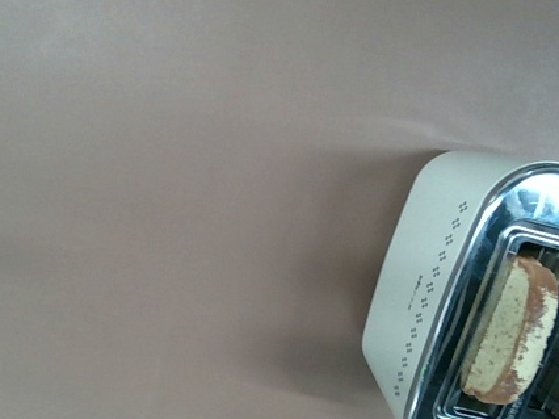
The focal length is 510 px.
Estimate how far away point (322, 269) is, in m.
0.54
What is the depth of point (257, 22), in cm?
47.9
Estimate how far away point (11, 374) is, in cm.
58.4
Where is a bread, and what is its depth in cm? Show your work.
Position in the image: (508, 343)
Endpoints: (486, 403), (537, 262)
Apparent span = √((537 − 486)² + (403 − 262)²) = 150 px
Actual span ≈ 10.7 cm
Distance = focal length × actual span ÷ apparent span = 510 × 10.7 ÷ 150 = 36.4 cm
